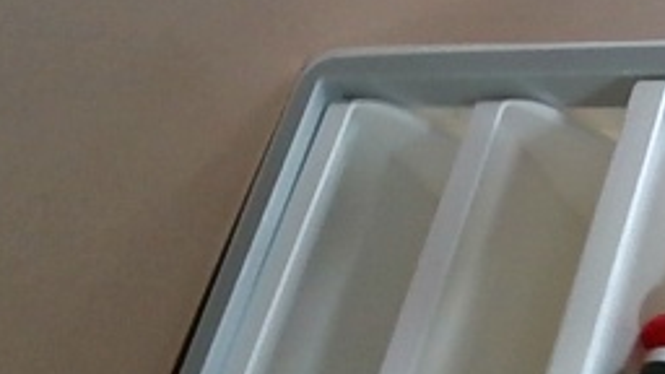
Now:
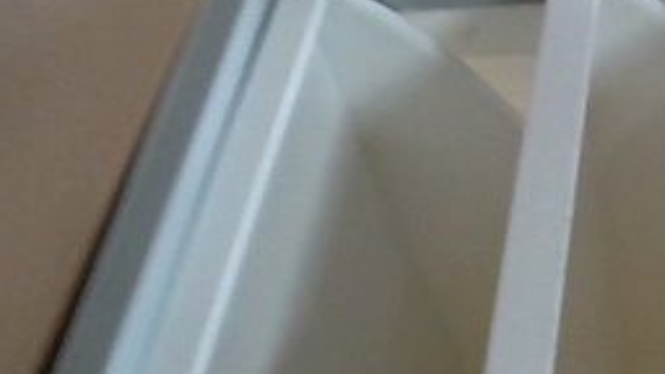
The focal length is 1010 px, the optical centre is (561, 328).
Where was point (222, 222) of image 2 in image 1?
[277, 262]
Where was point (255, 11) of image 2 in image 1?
[315, 115]
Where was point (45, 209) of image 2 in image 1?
[177, 265]
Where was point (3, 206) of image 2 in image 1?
[152, 271]
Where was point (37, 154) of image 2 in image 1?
[170, 239]
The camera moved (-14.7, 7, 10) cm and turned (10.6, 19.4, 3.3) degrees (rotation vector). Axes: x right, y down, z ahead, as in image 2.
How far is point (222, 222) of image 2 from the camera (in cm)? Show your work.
In image 1: (277, 262)
Lens distortion: small
Without the rotation = (277, 262) rotated by (-10.6, -19.4, -3.3) degrees = (-152, 487)
Parallax in x = -152 − 222 = -374 px
Pixels from centre = -152 − 561 = -713 px
Depth = (focal length × move right − pixels from centre × move ahead) ÷ parallax = (1010 × (-14.7) − (-713) × 10) ÷ (-374) = (-14847 − (-7130)) ÷ (-374) = -7717 ÷ (-374) = 20.6 cm
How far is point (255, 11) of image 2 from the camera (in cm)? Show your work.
In image 1: (315, 115)
Lens distortion: small
Without the rotation = (315, 115) rotated by (-10.6, -19.4, -3.3) degrees = (-96, 316)
Parallax in x = -96 − 255 = -351 px
Pixels from centre = -96 − 561 = -657 px
Depth = (focal length × move right − pixels from centre × move ahead) ÷ parallax = (1010 × (-14.7) − (-657) × 10) ÷ (-351) = (-14847 − (-6570)) ÷ (-351) = -8277 ÷ (-351) = 23.6 cm
